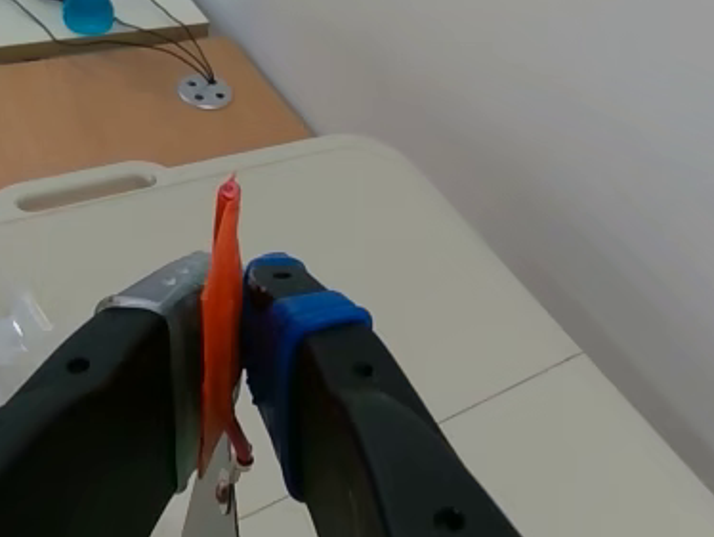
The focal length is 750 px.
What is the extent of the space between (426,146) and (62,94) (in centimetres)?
46.1

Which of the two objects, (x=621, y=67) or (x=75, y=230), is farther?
(x=621, y=67)

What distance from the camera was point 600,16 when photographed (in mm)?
630

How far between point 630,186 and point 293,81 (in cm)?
50.5

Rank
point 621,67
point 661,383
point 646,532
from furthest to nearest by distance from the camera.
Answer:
point 661,383 > point 621,67 > point 646,532

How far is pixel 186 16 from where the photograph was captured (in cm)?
108.3

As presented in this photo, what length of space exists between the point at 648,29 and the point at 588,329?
28.1 centimetres

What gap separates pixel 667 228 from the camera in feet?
2.092

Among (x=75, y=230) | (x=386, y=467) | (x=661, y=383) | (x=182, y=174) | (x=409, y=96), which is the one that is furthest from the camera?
(x=409, y=96)

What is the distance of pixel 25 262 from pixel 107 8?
0.649 meters

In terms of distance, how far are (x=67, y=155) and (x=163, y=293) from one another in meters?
0.815

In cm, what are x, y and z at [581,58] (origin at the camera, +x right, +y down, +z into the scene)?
(19.4, -18.2, 65.6)

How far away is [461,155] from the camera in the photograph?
801 millimetres

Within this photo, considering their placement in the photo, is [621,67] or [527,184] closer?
[621,67]

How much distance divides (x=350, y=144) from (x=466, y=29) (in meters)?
0.197

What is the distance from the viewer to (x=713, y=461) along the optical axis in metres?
0.668

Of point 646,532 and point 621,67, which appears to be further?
point 621,67

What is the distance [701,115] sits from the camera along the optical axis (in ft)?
1.928

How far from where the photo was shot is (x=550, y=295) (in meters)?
0.760

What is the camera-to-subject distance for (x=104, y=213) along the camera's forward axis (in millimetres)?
526

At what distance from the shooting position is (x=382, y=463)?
2.90 inches

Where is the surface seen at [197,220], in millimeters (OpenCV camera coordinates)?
(-118, -35, 546)

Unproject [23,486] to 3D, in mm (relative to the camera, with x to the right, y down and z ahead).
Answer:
(-32, 21, 70)
